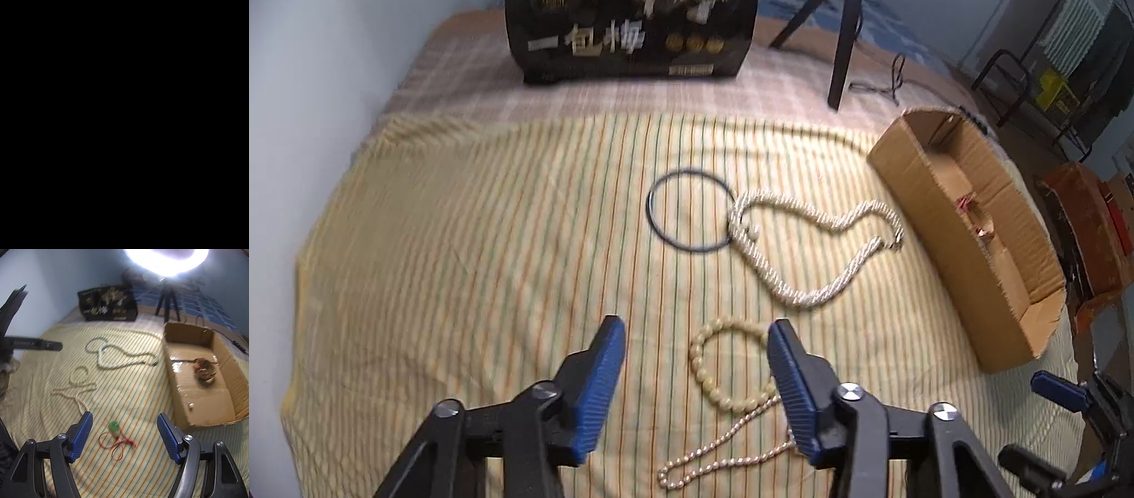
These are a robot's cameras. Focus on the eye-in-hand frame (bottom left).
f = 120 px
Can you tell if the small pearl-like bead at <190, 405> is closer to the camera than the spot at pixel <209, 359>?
Yes.
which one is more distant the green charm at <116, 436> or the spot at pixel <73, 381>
The spot at pixel <73, 381>.
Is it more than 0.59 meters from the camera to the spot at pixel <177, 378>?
No.
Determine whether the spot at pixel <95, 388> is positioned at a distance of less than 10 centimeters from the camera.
No.
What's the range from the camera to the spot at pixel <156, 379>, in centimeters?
About 24.6 centimeters.
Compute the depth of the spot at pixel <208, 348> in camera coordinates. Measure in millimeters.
About 291 millimeters.
